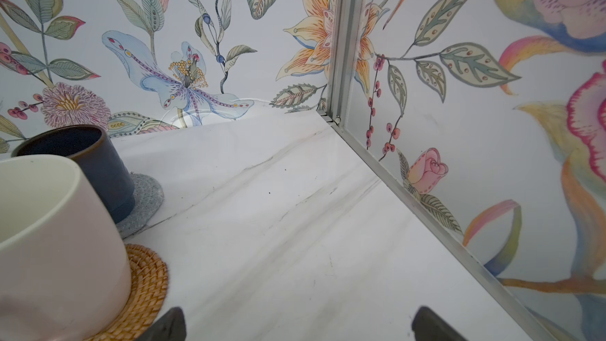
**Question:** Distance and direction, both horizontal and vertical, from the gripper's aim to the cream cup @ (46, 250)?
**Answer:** Translate 11.8 centimeters to the left and 1.3 centimeters up.

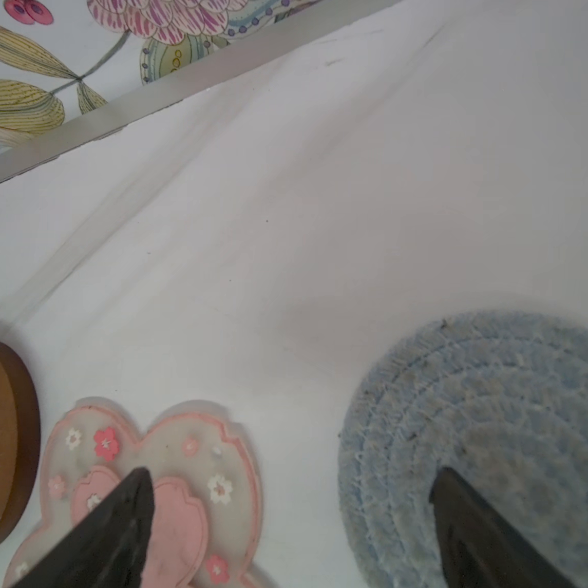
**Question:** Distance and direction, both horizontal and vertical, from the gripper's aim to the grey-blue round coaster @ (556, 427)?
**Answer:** Translate 7.9 centimeters to the right and 1.0 centimeters up.

